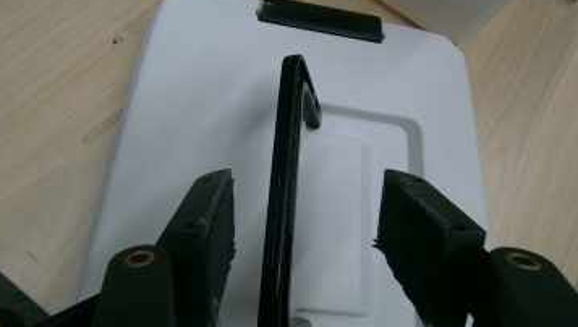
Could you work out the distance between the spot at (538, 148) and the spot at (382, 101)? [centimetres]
11.9 centimetres

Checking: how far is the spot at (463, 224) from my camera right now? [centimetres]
7.5 centimetres

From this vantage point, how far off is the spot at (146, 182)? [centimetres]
15.0 centimetres

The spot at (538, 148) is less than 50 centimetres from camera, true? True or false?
true

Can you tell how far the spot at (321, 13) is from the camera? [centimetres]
19.7 centimetres

